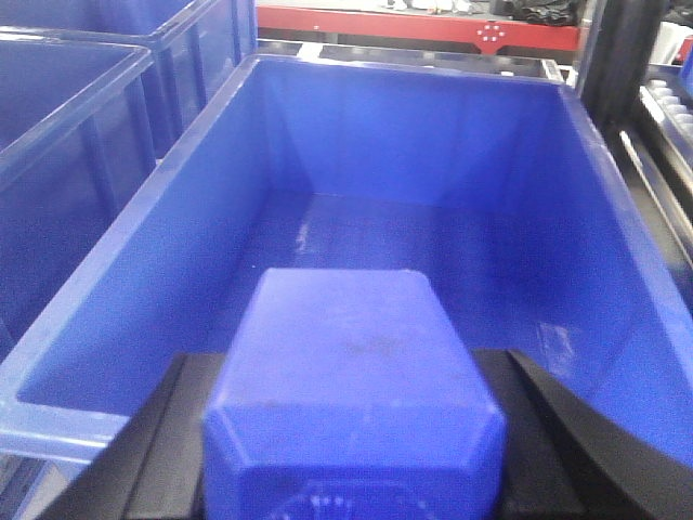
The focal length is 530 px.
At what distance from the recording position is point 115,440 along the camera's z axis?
8.1 cm

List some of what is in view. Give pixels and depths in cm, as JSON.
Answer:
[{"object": "empty blue bin", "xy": [131, 238], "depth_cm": 34.5}]

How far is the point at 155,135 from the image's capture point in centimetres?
64.2

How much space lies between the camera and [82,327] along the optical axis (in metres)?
0.303

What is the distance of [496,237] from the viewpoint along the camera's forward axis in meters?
0.622

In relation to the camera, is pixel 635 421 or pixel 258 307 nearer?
pixel 258 307

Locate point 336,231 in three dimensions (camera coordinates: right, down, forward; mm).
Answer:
(-11, -13, 621)

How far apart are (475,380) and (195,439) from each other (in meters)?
0.042

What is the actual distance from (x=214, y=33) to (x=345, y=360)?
848 mm

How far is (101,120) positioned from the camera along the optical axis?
0.512 meters

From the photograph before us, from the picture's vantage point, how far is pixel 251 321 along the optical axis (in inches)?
3.41

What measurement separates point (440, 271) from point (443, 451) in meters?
0.521

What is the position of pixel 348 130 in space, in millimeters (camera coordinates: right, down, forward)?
(2, -128, 616)

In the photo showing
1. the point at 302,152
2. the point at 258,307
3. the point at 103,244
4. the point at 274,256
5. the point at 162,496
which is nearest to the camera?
the point at 162,496

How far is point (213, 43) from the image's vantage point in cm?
82.3

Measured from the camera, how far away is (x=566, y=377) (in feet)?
1.384

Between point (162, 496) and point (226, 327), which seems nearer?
point (162, 496)
